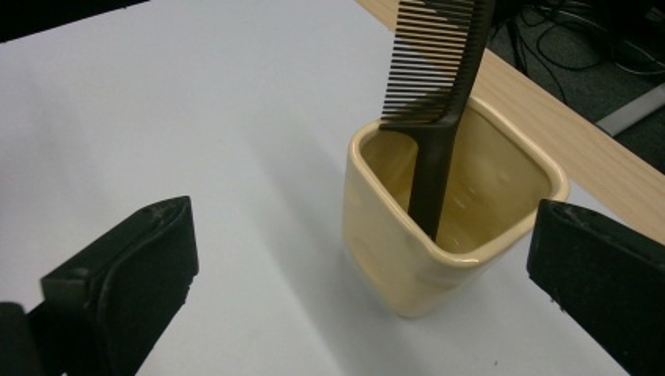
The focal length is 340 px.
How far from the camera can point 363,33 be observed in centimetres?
38.6

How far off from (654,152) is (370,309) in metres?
1.39

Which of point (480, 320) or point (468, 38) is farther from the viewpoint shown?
point (480, 320)

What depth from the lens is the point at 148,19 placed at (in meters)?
0.40

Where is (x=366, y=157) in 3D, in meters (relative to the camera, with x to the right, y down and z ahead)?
(0.018, -0.015, 0.176)

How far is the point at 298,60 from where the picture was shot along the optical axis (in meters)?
0.36

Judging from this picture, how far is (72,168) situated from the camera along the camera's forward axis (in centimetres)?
28.7

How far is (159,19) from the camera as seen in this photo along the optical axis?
0.40 metres

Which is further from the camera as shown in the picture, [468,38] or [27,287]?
[27,287]

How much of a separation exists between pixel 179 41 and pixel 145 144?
14.7 cm

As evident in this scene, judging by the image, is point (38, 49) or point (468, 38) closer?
point (468, 38)

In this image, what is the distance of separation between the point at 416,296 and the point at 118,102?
0.32 meters

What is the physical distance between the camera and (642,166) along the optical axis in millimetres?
314

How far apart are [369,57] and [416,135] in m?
0.22

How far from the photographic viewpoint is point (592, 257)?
7.1 centimetres

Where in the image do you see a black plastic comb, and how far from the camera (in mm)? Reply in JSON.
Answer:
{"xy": [435, 86], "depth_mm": 169}

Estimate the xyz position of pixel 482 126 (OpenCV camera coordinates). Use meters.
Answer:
(0.079, -0.032, 0.179)

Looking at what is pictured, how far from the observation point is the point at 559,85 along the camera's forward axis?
4.255 feet

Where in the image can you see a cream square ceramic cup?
[444, 235]
